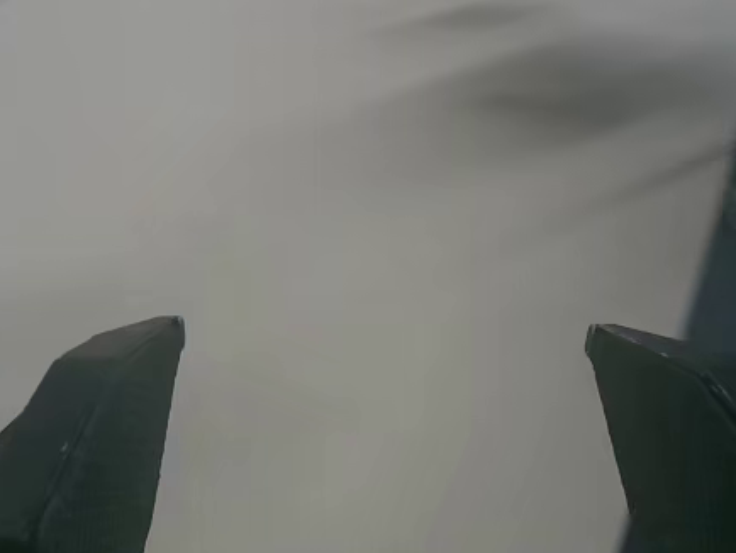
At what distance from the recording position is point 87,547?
6.2cm

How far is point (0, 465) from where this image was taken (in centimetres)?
5.9

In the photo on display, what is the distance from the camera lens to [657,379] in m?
0.08

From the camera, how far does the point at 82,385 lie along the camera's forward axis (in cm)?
6.9

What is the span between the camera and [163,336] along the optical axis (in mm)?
90

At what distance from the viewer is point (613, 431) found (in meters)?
0.09

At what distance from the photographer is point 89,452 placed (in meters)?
0.06

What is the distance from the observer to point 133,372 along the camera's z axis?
77mm

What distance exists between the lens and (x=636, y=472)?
0.09m
